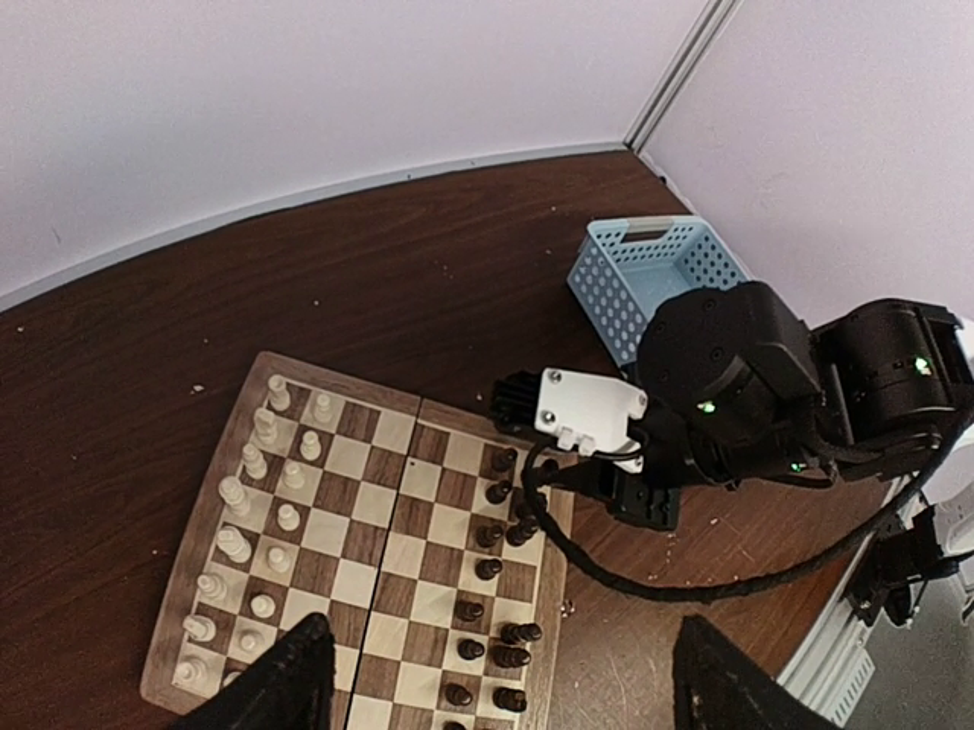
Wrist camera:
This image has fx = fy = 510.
To aim at the dark pawn at column 512, row 700, where should the TCP go, across and up or down? 0.2 inches right and 9.1 inches down
Would a 20 inches advance of the TCP along its approach vector fall short of the board at column 390, row 505? no
How should I move — left/right, up/down — so the gripper aims at the dark brown chessman at column 458, row 695? 1.2 inches left and 9.2 inches down
What's the approach-axis offset to the dark pawn at column 512, row 700 from the fingertips? 4.8 inches
To get my fingers lined up with the board at column 390, row 505, which way and how far do I move sideways? 3.4 inches left
